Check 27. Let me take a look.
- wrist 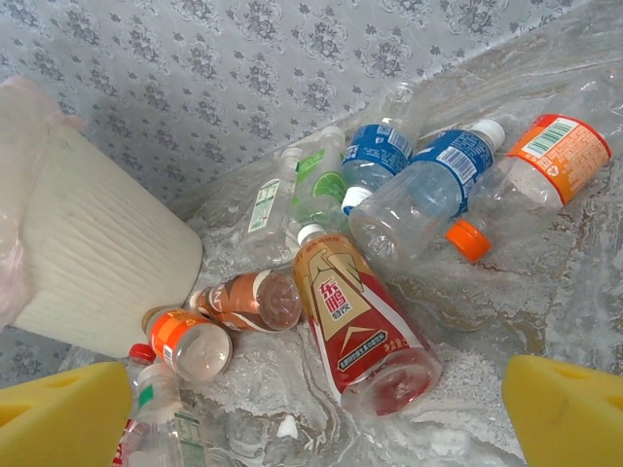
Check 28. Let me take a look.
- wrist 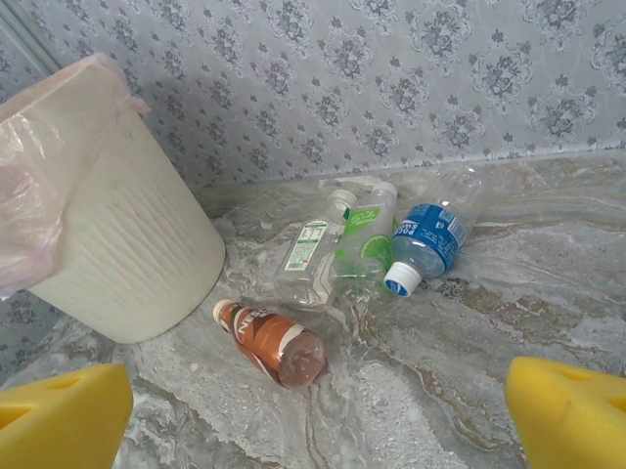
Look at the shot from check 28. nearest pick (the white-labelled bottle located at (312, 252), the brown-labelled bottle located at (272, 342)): the brown-labelled bottle
